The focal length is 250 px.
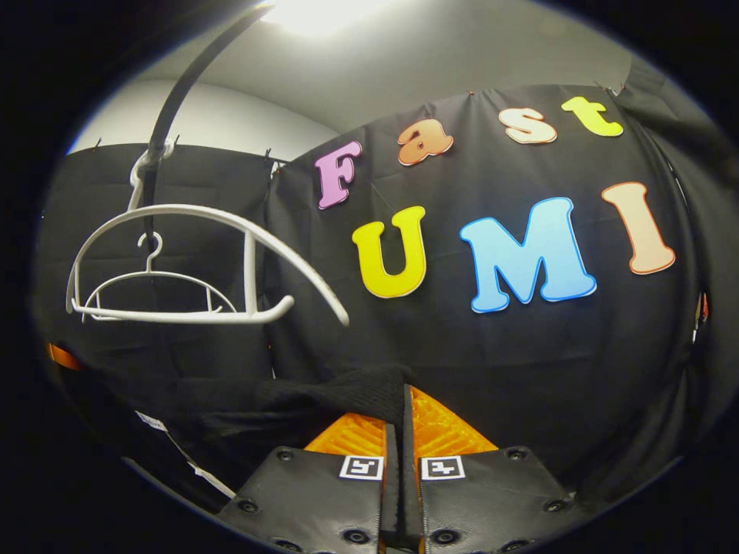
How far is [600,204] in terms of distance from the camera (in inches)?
17.75

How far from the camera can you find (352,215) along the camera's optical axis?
3.461ft

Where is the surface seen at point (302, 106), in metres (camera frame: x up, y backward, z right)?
(2.266, -2.171, -0.873)

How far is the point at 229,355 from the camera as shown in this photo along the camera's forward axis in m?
0.93

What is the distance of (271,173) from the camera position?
1.43 m

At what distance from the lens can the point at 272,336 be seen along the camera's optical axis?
1.13 m

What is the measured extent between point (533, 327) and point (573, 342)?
0.14 meters

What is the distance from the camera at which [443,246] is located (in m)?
0.79

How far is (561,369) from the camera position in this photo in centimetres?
50.4

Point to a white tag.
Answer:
(198, 470)

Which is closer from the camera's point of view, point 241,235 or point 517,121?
point 517,121

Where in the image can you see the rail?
[183, 85]

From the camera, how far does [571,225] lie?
51.9 centimetres

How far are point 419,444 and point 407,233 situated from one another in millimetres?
858

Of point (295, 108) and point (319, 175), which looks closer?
point (319, 175)

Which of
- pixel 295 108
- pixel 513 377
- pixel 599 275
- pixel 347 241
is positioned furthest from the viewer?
pixel 295 108

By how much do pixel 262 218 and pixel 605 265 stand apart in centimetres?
161.8

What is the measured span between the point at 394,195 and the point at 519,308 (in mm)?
661

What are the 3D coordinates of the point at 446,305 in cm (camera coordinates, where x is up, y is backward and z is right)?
(-10.6, -76.4, 24.6)
